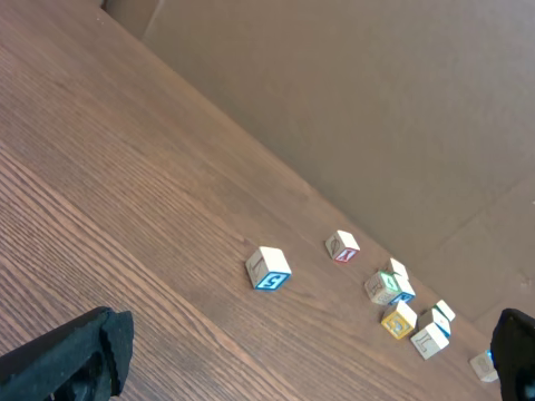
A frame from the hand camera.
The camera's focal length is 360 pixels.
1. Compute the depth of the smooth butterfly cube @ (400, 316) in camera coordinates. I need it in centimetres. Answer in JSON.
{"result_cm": 44.4}
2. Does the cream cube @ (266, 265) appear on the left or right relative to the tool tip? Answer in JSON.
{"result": "left"}
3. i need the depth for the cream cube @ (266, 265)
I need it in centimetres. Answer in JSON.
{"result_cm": 34.7}
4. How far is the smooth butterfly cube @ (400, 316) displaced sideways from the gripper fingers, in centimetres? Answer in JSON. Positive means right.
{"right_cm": 12.5}
